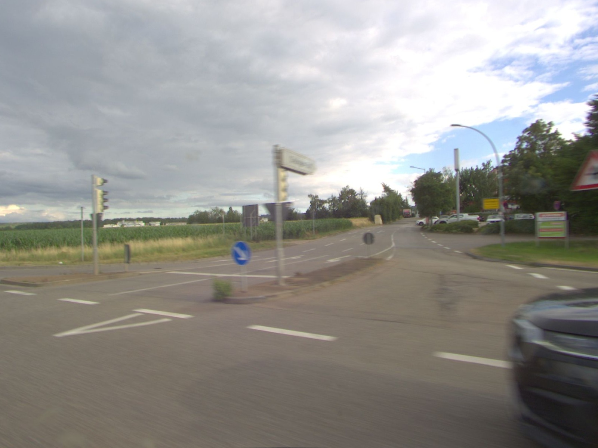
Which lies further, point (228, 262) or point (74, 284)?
point (228, 262)

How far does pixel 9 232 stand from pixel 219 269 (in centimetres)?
3849

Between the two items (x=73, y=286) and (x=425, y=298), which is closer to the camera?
(x=425, y=298)

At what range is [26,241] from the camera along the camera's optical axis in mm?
34030

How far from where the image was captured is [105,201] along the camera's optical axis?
13943 millimetres

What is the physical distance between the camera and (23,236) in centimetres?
3469

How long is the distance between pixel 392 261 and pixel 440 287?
310 inches

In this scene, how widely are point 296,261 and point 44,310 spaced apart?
13333 mm

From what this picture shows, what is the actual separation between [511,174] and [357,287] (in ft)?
113

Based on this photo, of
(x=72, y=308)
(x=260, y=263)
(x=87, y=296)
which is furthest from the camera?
(x=260, y=263)

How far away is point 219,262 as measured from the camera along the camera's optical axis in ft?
68.5

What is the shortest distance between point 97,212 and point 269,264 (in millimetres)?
8165

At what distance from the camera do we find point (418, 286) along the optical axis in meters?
10.7

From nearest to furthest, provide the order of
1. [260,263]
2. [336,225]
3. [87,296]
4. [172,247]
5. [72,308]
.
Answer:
[72,308] → [87,296] → [260,263] → [172,247] → [336,225]

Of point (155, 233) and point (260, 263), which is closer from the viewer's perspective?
point (260, 263)

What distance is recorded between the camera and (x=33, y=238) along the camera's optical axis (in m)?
34.1

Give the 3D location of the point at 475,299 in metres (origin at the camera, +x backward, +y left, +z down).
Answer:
(-8.73, -4.10, 1.68)

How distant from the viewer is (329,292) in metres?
9.66

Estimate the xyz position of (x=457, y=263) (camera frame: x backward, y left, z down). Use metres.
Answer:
(-17.38, -7.34, 1.76)

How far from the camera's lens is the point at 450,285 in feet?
36.7

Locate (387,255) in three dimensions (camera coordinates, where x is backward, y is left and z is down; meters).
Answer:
(-21.96, -5.24, 1.83)

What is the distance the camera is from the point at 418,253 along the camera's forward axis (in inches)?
936

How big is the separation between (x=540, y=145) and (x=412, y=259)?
93.7 feet
